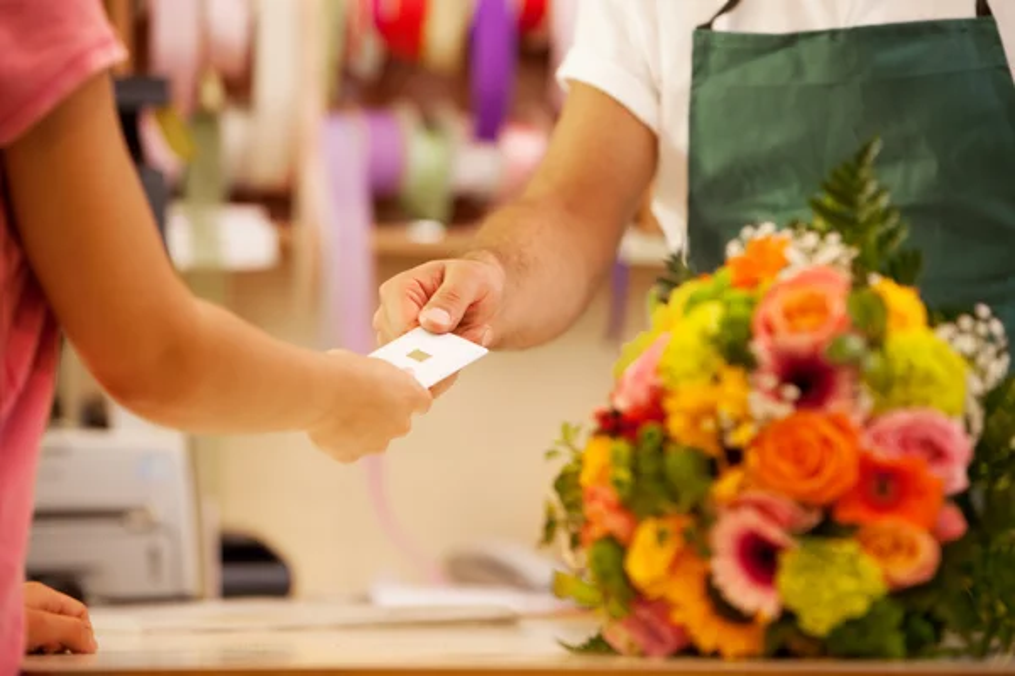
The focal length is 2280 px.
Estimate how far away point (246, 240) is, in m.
3.025
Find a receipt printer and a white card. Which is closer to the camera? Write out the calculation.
Receipt printer: pixel (117, 517), depth ≈ 266.3 cm
White card: pixel (430, 355), depth ≈ 165.1 cm
Compare the depths: 165.1 < 266.3
Closer to the camera: white card
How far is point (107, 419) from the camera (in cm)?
284.3
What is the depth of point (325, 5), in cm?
299.7
